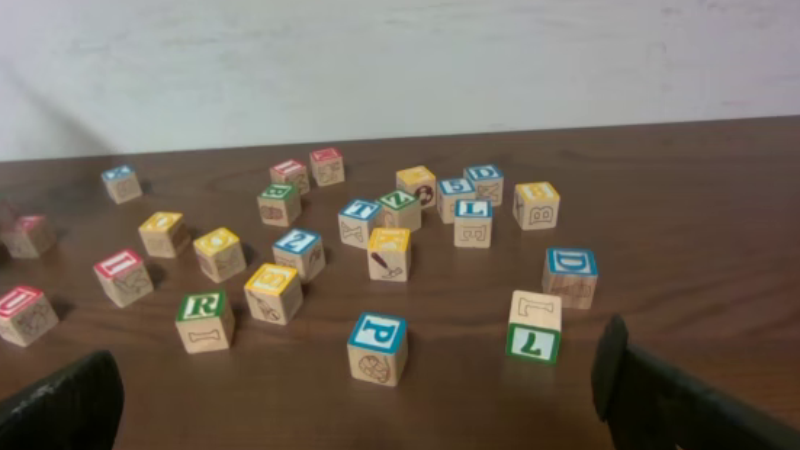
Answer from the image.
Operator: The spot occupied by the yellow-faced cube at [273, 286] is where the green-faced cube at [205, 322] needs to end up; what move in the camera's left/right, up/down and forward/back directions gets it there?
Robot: 4.3 centimeters to the right; 2.2 centimeters up; 1.7 centimeters forward.
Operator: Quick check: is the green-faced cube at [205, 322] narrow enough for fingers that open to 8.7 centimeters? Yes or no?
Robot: Yes.
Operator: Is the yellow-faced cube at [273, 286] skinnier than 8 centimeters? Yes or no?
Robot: Yes.
